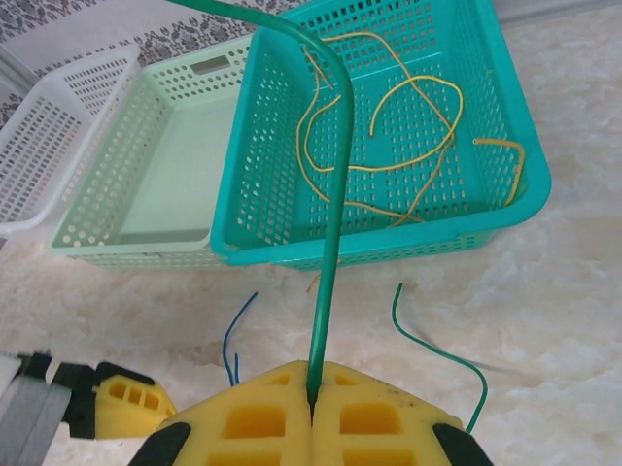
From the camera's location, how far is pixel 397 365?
1.065ft

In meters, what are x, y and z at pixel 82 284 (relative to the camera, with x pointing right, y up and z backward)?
(-0.323, -0.068, -0.535)

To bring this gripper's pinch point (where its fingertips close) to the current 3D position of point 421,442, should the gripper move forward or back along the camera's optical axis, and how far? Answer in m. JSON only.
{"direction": "back", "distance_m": 0.035}

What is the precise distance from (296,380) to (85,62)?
77.3 cm

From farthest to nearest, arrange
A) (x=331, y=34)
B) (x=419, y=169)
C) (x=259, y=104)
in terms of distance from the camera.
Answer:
(x=331, y=34)
(x=259, y=104)
(x=419, y=169)

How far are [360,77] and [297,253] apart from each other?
0.324 m

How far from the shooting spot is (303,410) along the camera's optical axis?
0.224 ft

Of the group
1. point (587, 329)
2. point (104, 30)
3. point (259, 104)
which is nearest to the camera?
point (587, 329)

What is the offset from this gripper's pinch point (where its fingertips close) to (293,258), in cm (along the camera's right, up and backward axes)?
(-1.4, 1.9, -19.8)

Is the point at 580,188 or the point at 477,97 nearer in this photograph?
the point at 580,188

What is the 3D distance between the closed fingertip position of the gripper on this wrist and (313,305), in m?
0.292

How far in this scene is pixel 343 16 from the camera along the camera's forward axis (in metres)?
0.460

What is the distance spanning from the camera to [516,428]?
0.273 m

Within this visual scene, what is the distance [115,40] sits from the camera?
0.643 m

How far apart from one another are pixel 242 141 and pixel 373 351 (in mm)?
240

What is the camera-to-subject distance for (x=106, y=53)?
64.0 centimetres

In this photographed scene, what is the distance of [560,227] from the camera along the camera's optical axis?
1.076 ft

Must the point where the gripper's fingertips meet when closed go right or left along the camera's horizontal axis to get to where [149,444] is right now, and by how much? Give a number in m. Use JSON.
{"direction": "left", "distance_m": 0.026}

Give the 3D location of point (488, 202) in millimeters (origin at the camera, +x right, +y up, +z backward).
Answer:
(160, 31, -343)

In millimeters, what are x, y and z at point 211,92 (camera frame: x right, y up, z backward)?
(-161, 233, -615)

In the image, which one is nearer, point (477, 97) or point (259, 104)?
point (477, 97)

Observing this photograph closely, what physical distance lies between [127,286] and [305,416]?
49.6cm

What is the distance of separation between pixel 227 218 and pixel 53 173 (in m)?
0.546

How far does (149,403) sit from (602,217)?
0.383 metres

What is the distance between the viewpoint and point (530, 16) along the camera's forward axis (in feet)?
1.538

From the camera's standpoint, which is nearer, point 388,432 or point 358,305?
point 388,432

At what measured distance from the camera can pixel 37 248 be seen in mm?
627
